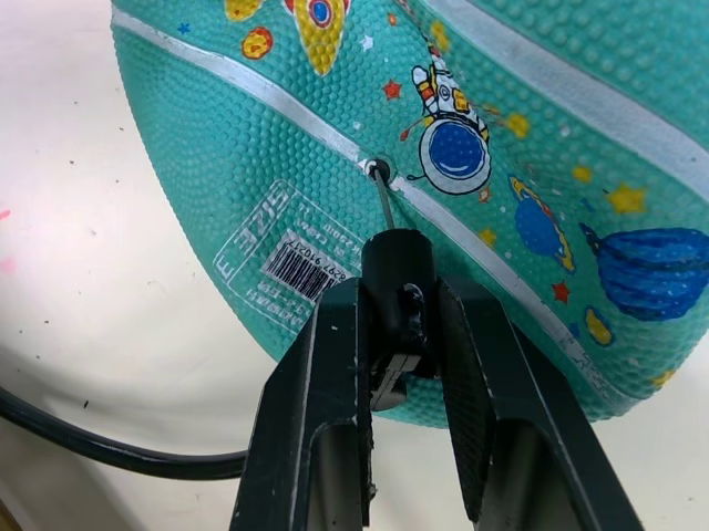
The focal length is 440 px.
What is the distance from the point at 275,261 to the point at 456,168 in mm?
54

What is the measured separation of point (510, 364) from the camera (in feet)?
0.218

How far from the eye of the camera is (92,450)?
0.152 meters

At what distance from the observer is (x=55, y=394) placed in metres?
0.169

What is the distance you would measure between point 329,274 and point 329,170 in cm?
2.9

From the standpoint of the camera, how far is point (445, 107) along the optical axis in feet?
0.345

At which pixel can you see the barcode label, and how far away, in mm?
(287, 259), 121 mm

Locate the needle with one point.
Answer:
(384, 199)

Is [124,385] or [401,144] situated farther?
[124,385]

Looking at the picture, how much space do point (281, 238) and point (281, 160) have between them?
0.021m

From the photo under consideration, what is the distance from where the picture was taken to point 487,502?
0.067 m

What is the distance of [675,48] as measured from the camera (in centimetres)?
6.0

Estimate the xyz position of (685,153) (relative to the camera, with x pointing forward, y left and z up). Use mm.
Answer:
(63, -48, 16)

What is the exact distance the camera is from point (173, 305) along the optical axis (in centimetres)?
18.4

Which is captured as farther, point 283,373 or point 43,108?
point 43,108

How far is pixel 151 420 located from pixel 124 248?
0.074 meters

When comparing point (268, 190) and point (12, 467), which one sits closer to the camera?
point (268, 190)

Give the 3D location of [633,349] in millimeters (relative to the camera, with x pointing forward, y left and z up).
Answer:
(79, -50, -16)

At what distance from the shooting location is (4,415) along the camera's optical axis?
152 millimetres
